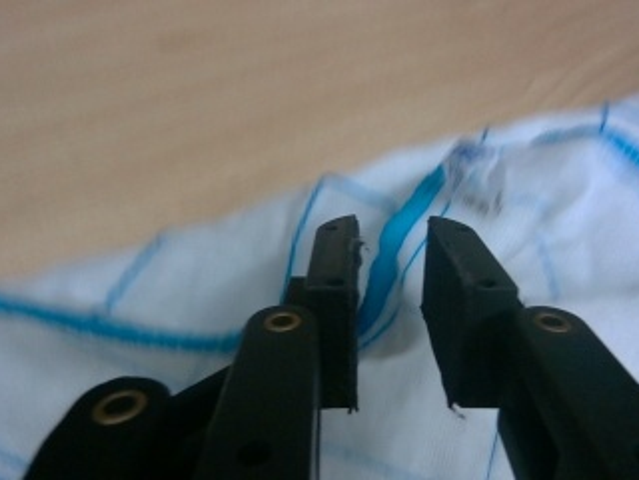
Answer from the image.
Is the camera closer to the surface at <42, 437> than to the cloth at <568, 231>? Yes
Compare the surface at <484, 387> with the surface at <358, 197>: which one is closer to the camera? The surface at <484, 387>, I think.
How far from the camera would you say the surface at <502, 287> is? It's 0.074m away.
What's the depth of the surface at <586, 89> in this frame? Close to 0.224m.
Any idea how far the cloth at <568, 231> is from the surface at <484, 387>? Just about 0.129m.
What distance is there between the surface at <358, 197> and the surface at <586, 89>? They're about 0.150m apart.
